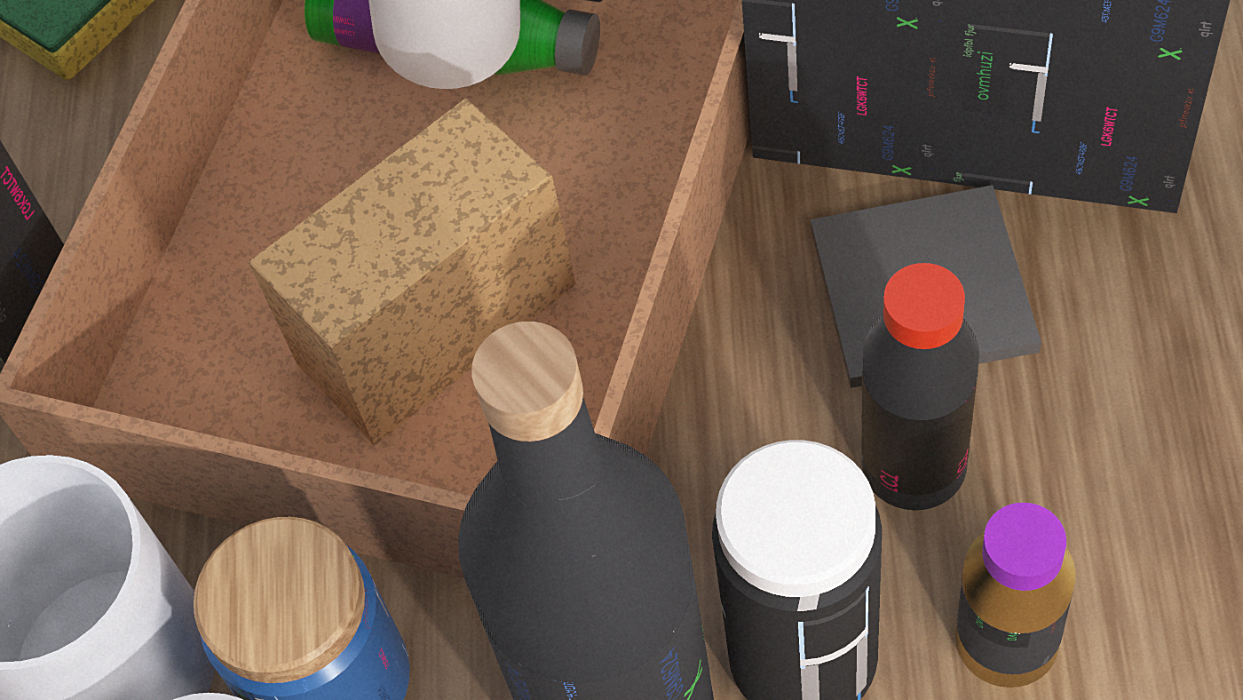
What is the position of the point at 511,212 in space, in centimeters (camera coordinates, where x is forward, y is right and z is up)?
(86.7, -4.6, 5.8)

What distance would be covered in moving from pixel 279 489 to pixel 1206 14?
0.42 meters

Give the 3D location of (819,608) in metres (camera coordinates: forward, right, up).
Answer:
(0.727, 0.070, -0.092)

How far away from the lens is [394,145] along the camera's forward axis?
1.00 m

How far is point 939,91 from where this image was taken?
89.9 centimetres

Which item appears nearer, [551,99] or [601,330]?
[601,330]

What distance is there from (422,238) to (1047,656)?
30.7cm

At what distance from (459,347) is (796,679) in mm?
225

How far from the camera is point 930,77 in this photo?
891 mm

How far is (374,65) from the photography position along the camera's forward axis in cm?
102.2

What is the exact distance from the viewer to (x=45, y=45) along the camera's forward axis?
3.331 feet

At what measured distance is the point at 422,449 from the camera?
91.1cm

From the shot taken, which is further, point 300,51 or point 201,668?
point 300,51

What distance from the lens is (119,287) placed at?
940 mm

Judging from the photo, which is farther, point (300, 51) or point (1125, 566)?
point (300, 51)

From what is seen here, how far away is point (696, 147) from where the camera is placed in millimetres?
891

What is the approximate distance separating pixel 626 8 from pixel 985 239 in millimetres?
223
